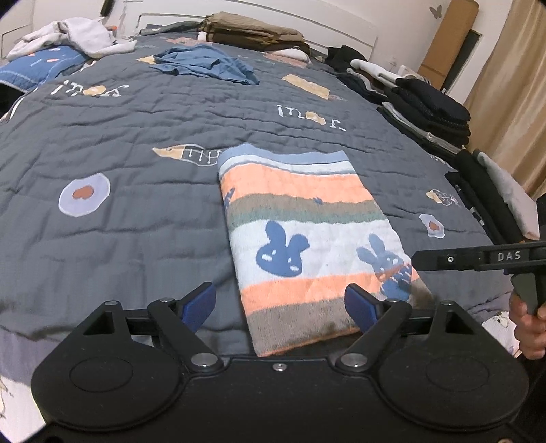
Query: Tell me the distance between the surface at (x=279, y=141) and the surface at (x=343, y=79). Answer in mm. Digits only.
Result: 1041
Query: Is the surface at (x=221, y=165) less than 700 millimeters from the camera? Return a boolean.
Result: True
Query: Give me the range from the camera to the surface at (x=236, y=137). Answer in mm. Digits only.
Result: 401
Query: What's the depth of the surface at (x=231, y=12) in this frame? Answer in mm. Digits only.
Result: 1202
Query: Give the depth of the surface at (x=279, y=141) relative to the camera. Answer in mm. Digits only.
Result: 444
